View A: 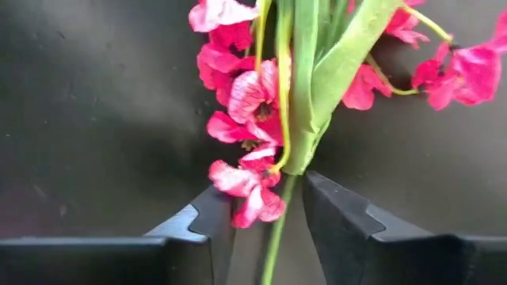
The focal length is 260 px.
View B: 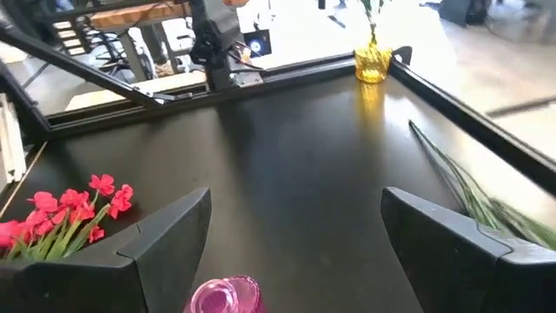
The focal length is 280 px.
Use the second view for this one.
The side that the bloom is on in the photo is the left.
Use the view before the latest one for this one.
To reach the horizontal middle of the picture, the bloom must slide left.
